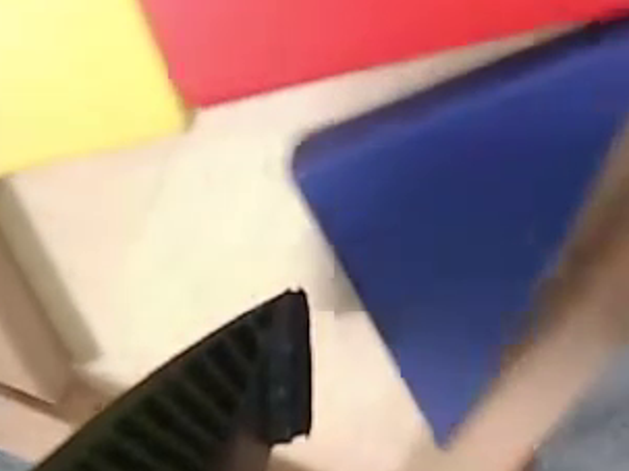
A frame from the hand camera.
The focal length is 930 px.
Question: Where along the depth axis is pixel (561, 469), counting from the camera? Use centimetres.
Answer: 15.2

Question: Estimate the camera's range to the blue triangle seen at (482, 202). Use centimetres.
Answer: 11.4

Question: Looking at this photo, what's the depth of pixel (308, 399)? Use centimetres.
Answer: 11.8

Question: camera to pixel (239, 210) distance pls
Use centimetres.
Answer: 12.8

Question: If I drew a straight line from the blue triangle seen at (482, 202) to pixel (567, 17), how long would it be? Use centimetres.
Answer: 2.5

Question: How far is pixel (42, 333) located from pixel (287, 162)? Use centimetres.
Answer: 4.6

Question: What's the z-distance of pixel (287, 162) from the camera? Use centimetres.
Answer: 12.3

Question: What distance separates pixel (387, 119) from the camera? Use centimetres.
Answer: 11.3

